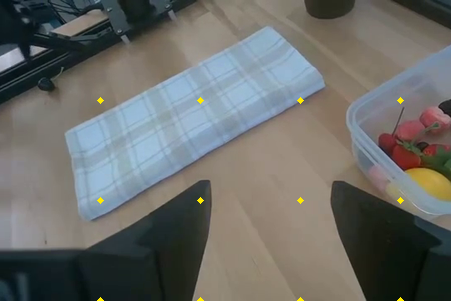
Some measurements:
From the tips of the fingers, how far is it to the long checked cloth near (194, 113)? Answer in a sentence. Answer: It's 11.6 inches.
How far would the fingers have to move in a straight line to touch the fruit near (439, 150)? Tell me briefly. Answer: Something like 9.0 inches.
